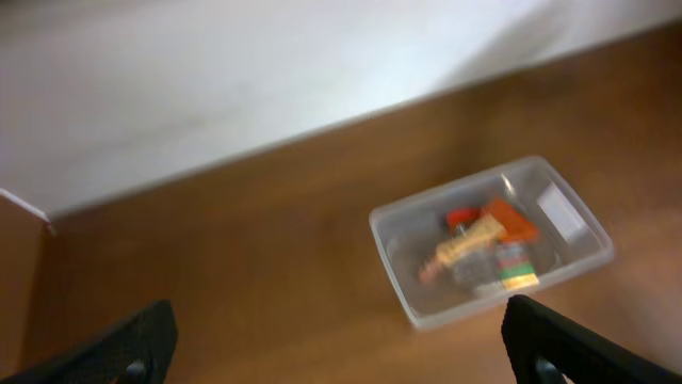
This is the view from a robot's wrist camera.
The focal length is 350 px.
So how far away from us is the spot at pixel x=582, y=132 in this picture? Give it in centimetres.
around 71.2 cm
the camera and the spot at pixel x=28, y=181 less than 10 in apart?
no
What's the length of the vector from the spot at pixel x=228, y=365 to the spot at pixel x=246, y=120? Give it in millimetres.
around 454 mm
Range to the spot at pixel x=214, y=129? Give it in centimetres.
around 70.4 cm
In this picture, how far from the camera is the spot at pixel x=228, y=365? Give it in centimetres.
around 55.4 cm
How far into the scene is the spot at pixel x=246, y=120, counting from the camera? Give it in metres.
around 0.709 m
